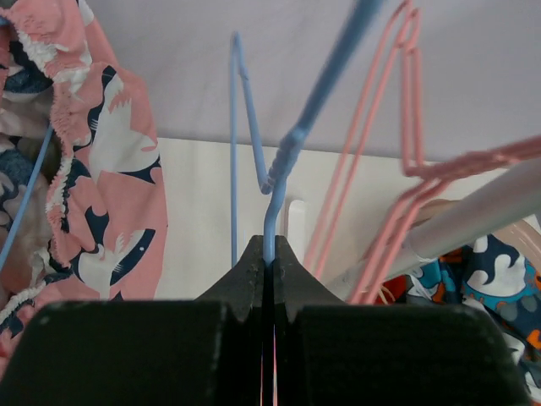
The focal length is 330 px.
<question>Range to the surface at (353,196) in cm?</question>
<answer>62.1</answer>
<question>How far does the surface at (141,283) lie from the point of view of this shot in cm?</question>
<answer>35.5</answer>
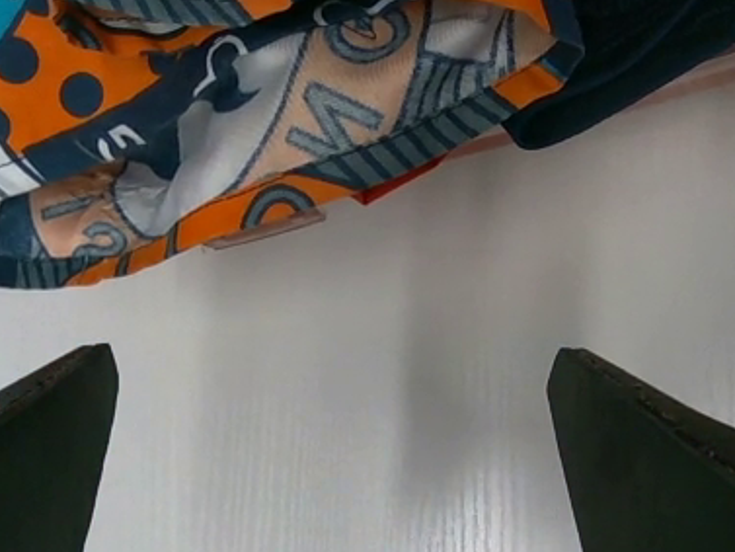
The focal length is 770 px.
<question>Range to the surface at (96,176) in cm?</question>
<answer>23.7</answer>
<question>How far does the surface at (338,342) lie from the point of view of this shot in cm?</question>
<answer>33.0</answer>
